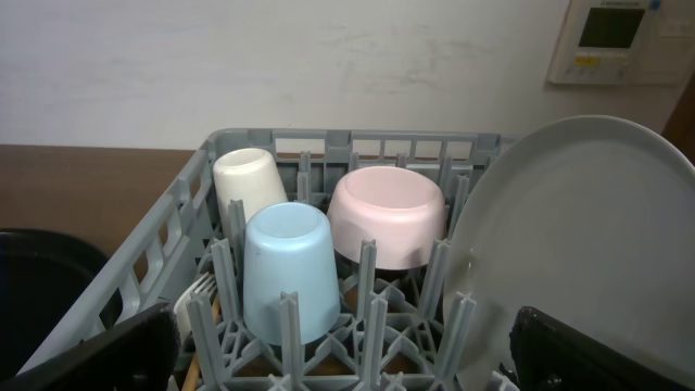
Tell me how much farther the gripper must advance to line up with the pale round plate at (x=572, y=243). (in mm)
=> 105
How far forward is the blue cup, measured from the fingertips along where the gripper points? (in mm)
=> 114
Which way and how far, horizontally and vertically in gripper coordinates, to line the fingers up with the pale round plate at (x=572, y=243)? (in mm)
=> right 134 and down 41
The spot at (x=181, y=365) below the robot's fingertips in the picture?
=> yes
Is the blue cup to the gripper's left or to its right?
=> left
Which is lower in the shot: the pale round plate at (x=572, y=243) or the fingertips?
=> the fingertips
